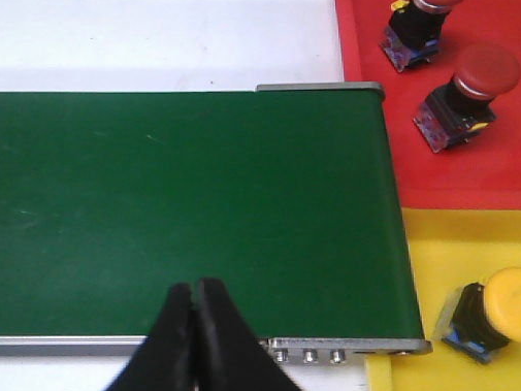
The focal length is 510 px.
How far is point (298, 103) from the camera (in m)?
0.315
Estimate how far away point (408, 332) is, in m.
0.254
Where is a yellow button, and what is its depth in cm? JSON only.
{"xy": [503, 295], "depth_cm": 25.3}
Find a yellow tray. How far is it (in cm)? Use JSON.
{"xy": [458, 247], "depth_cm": 34.1}
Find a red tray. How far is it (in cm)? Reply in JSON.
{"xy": [479, 174], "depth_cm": 36.3}
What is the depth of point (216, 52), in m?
0.419
